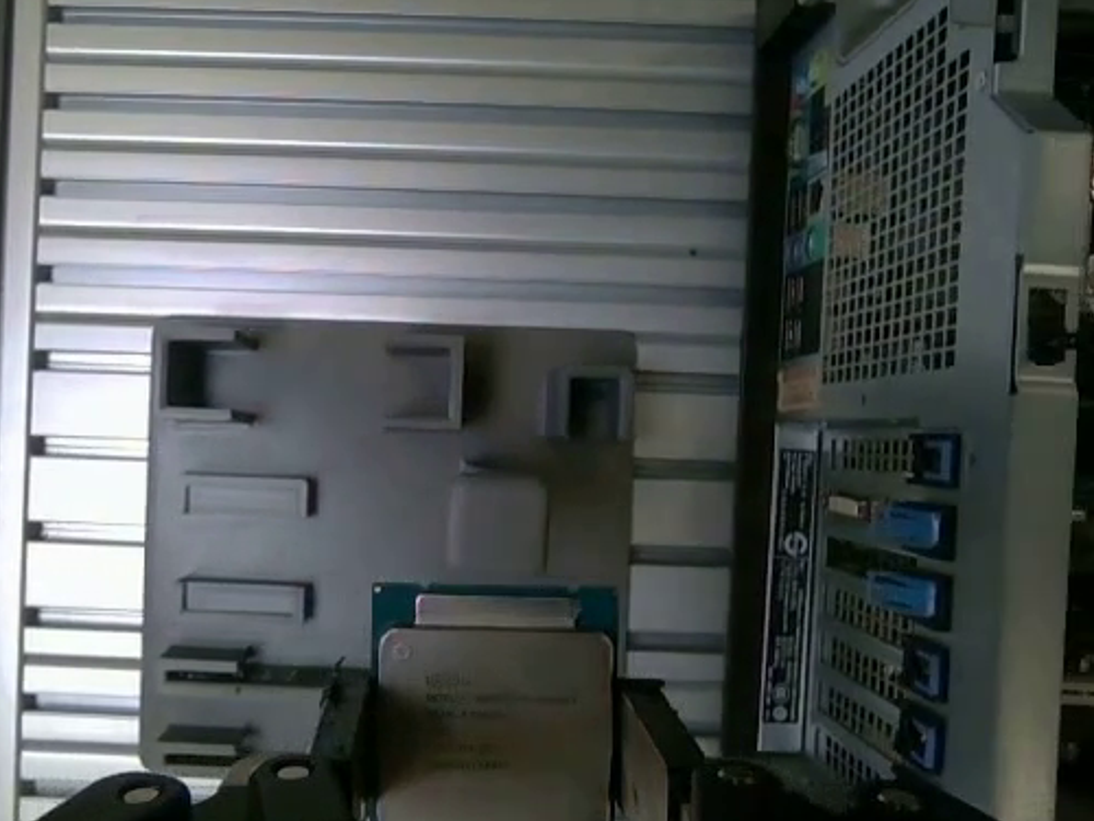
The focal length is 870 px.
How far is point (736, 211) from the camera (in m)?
0.39
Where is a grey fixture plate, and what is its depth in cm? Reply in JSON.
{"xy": [359, 548], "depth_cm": 38.9}
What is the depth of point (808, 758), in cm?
36.5
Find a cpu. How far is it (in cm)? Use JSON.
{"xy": [493, 732], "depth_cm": 15.6}
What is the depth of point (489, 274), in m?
0.39
